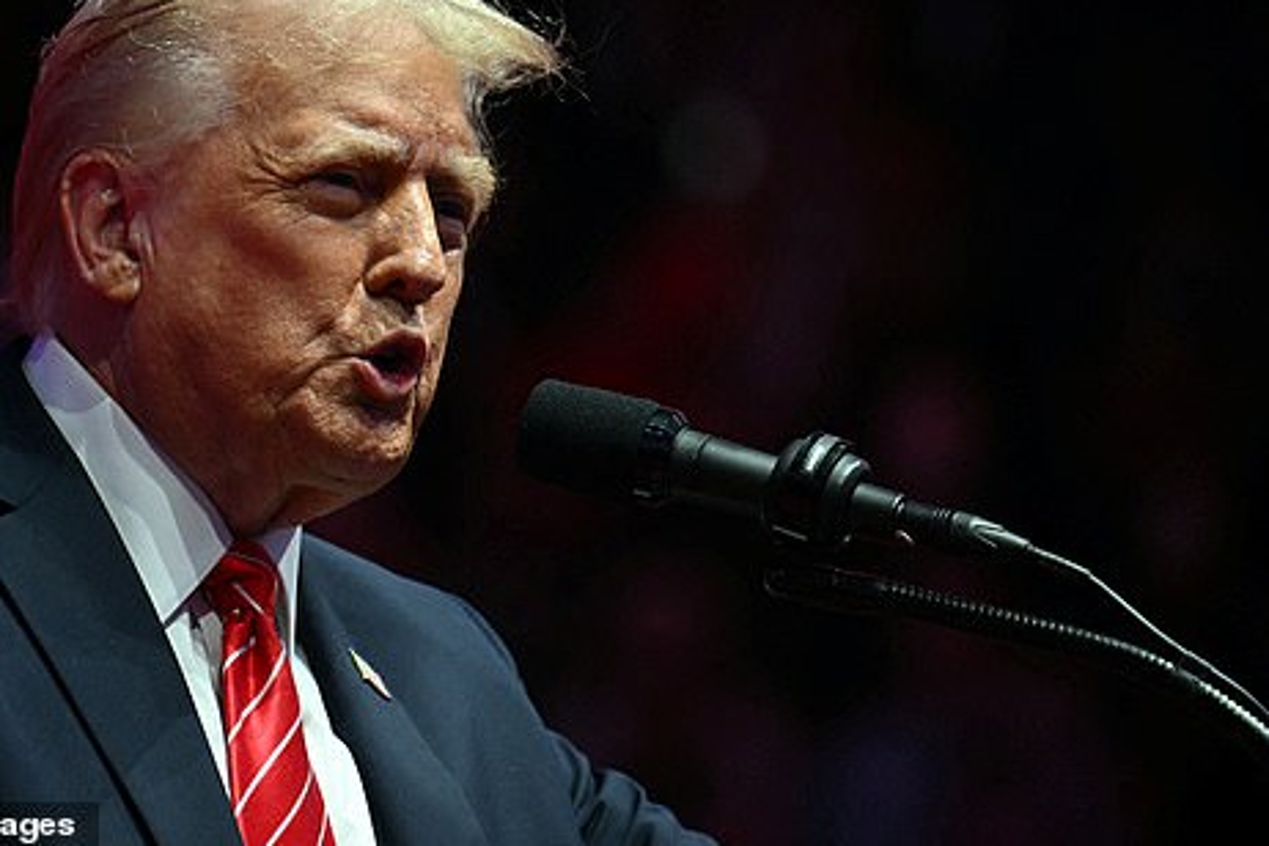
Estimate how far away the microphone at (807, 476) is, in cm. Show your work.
Edges: (519, 434), (1032, 544)
True size across the view ≈ 19.6 cm
Size in the image = sqrt((1032 - 519)^2 + (544 - 434)^2) = 525 px
Focal length ≈ 10980 px
Distance = focal length * true size / size in the image = 10980 * 19.6 / 525 = 409.9 cm
